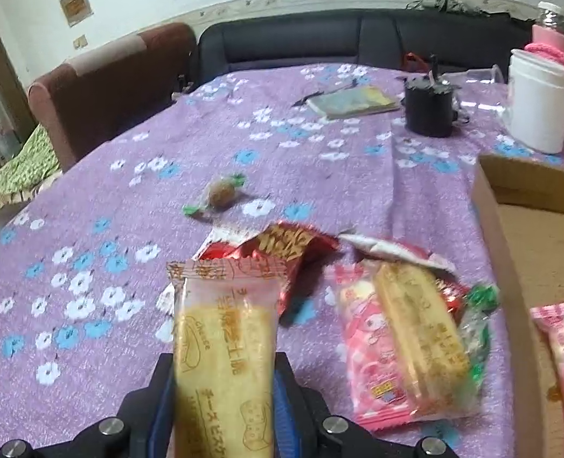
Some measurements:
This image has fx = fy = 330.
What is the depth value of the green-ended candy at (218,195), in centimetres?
Maybe 26.4 centimetres.
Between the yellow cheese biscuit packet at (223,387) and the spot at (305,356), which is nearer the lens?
The closer one is the yellow cheese biscuit packet at (223,387).
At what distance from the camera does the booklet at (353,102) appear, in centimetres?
42.2 centimetres, roughly.
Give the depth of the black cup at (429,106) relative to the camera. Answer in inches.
12.6 inches from the camera.
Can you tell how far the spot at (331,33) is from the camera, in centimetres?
Estimated at 125.3 centimetres.
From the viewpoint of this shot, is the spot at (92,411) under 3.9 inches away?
No
